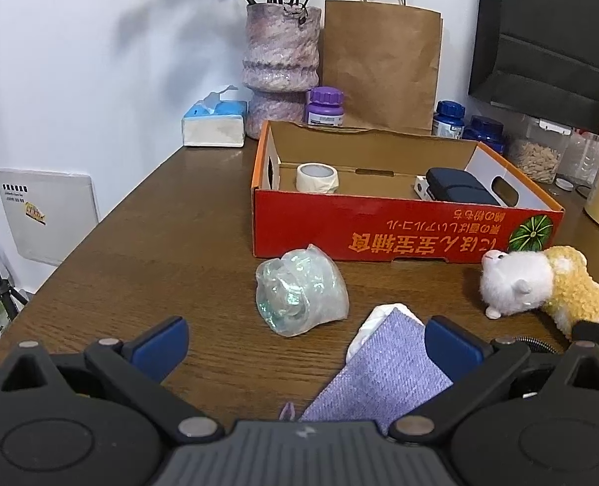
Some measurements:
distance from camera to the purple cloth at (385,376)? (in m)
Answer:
Around 0.220 m
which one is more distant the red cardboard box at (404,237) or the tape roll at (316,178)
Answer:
The tape roll
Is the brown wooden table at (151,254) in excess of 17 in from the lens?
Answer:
Nope
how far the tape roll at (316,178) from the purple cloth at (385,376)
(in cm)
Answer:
Around 28.2 cm
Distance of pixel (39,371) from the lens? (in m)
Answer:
Around 0.070 m
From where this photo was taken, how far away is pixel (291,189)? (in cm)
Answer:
Around 47.3 cm
